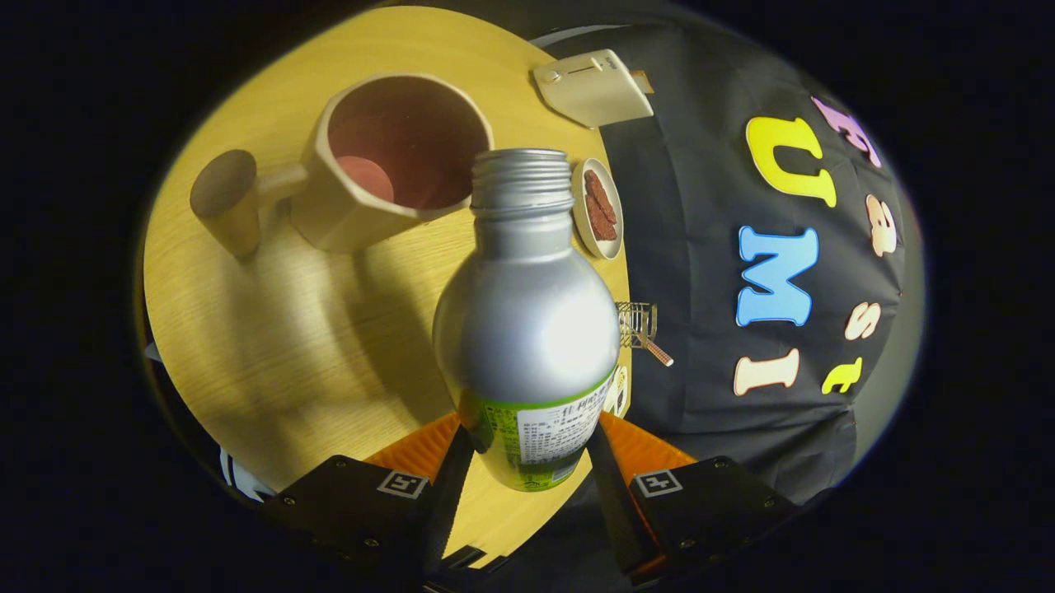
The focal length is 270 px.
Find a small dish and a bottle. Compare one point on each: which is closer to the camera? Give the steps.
Small dish: at (598, 211), depth ~ 46.3 cm
Bottle: at (528, 329), depth ~ 7.1 cm
Compare the depths: 7.1 < 46.3
Closer to the camera: bottle
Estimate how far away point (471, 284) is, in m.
0.077
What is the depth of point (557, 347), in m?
0.073
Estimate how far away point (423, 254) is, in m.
0.220
